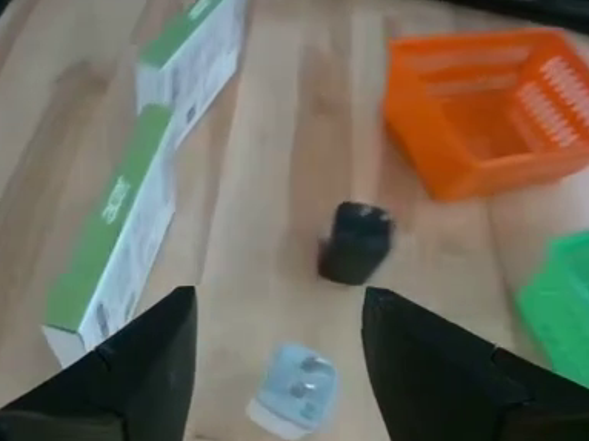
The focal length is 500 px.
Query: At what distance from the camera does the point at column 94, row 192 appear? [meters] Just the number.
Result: 0.301
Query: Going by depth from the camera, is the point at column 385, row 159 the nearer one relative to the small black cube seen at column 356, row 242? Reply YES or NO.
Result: NO
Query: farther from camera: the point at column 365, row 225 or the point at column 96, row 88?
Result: point at column 96, row 88
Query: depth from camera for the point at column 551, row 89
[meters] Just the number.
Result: 0.414
